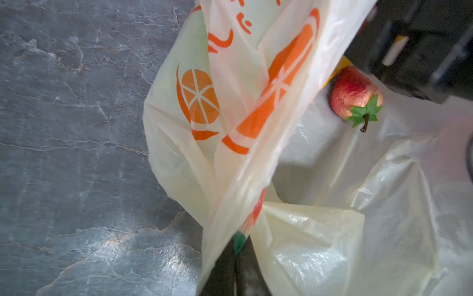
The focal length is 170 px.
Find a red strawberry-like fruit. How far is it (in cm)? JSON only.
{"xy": [357, 99], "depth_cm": 19.8}
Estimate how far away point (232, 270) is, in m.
0.062
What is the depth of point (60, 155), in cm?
12.3
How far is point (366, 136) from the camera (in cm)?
21.0
